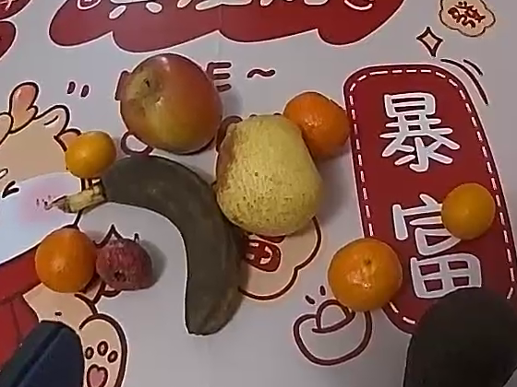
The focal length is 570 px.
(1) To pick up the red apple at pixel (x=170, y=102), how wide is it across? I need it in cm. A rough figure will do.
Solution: Close to 7 centimeters.
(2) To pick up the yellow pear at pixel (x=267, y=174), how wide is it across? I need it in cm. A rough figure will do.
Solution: Close to 6 centimeters.
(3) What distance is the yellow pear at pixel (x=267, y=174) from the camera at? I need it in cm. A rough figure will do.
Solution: The yellow pear at pixel (x=267, y=174) sits about 30 centimeters away.
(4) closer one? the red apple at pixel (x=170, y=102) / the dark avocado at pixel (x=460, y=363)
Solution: The dark avocado is closest.
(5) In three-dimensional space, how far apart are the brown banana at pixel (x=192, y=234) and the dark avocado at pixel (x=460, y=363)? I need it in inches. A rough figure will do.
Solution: About 7 inches apart.
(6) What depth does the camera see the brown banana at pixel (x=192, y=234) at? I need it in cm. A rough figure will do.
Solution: 32 centimeters or so.
